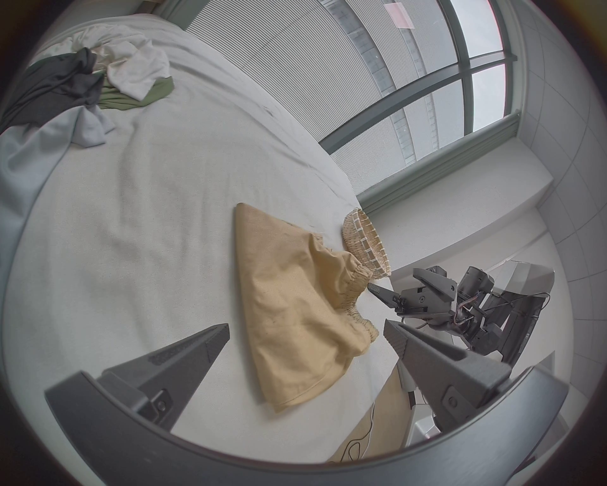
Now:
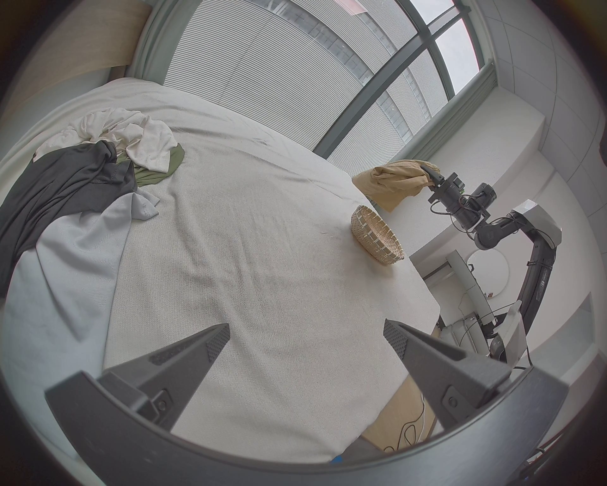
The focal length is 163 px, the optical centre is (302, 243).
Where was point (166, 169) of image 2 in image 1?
[141, 97]
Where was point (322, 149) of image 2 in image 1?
[327, 145]
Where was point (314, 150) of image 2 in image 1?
[319, 142]
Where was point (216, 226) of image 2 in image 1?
[173, 176]
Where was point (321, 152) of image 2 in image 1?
[325, 147]
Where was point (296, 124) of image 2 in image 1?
[309, 109]
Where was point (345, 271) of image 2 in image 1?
hidden
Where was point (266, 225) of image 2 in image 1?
[244, 195]
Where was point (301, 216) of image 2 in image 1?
[290, 199]
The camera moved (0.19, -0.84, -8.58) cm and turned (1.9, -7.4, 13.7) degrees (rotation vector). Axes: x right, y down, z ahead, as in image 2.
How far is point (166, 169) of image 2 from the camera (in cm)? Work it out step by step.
Match in image 1: (141, 97)
Lens distortion: too large to triangulate
Depth ≈ 25.0 cm
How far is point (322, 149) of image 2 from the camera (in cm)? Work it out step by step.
Match in image 1: (327, 145)
Lens distortion: too large to triangulate
Depth ≈ 133.7 cm
